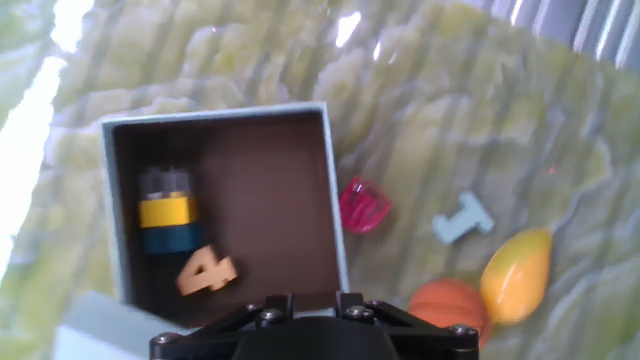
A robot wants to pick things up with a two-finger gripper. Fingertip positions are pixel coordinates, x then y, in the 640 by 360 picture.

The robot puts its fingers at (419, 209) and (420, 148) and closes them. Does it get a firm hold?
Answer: No

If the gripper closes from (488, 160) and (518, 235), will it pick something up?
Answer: No

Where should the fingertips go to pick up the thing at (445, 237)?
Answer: [[442, 176], [471, 253]]

